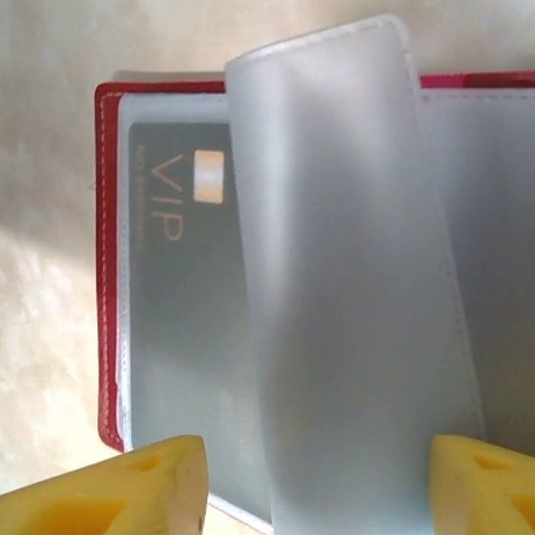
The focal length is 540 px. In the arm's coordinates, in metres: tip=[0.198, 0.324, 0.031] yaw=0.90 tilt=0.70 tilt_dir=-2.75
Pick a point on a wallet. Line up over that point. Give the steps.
Wallet: pixel (363, 258)
Spot straight below the gripper: (352, 437)
Error right in the picture ≈ 0.000 m
Error up in the picture ≈ 0.035 m
Picture right, in the arm's axes = (cos(yaw), sin(yaw)) = (cos(0.90), sin(0.90)) = (0.622, 0.783)
Picture up, in the arm's axes = (-sin(yaw), cos(yaw)) = (-0.783, 0.622)
Move = error right × picture right + error up × picture up = 0.000 × (0.622, 0.783) + 0.035 × (-0.783, 0.622) = (-0.027, 0.022) m
New position = tip + move = (0.198, 0.324) + (-0.027, 0.022) = (0.171, 0.346) m
Length of the move = √((-0.027)² + 0.022²) = 0.035 m
Lined up already (within 0.02 m)? 0.035 ≥ 0.02, so no
